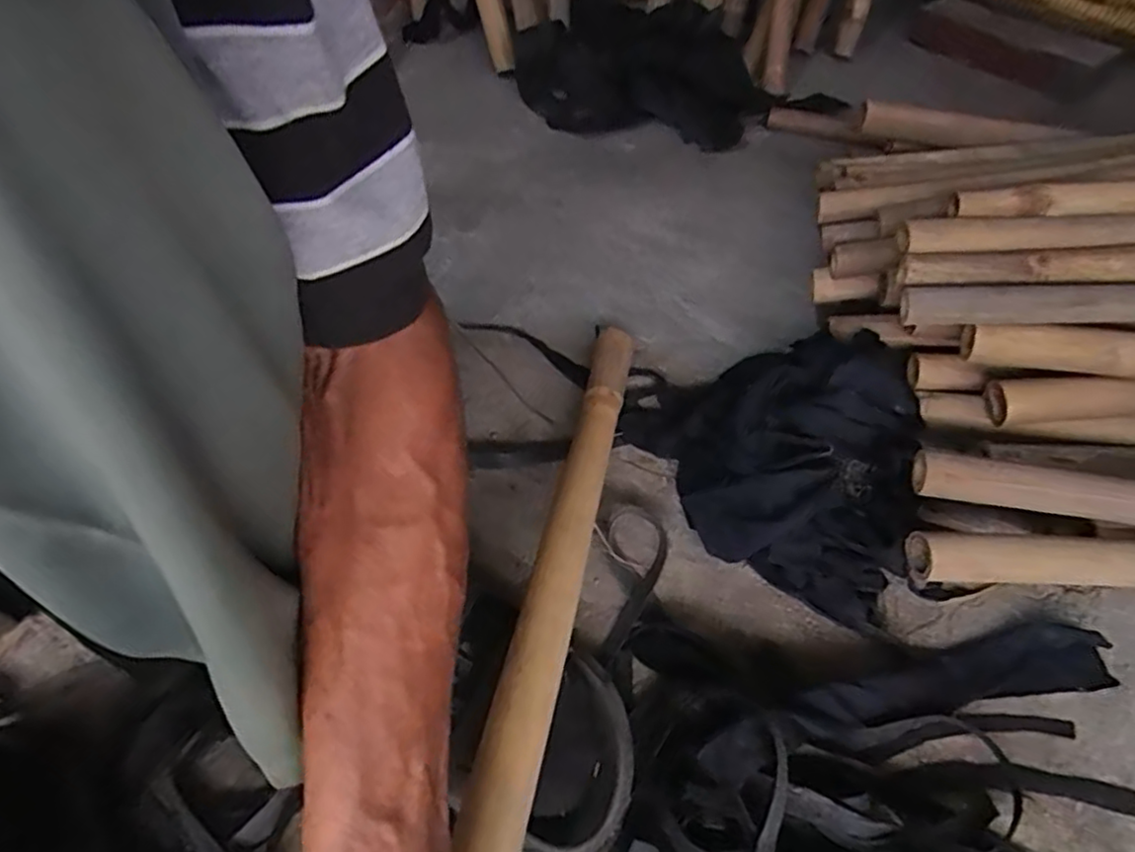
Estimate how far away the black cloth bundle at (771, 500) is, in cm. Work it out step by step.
Edges: (621, 427), (922, 427)
Real size ≈ 24.5 cm
Apparent size = 922 - 621 = 301 px
Focal length ≈ 660 px
Distance from the camera = focal length * real size / apparent size = 660 * 24.5 / 301 = 53.7 cm
